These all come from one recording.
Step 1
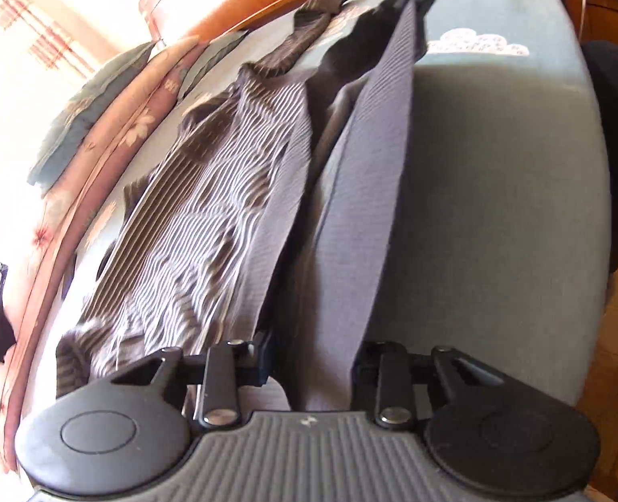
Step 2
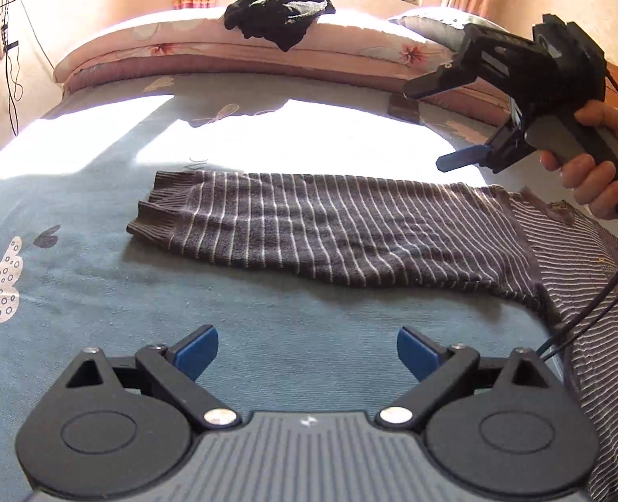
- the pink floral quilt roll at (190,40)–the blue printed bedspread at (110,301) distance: 702 mm
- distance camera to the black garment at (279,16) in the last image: 514 mm
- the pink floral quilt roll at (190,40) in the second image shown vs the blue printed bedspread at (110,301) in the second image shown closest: the blue printed bedspread
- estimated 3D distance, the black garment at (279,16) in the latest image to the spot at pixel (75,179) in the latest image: 535 mm
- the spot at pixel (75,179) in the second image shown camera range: 314 mm
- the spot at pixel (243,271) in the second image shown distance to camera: 262 mm
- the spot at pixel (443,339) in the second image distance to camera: 245 mm
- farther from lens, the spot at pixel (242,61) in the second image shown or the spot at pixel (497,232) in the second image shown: the spot at pixel (242,61) in the second image shown
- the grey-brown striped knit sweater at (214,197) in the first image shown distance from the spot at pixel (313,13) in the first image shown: 512 mm
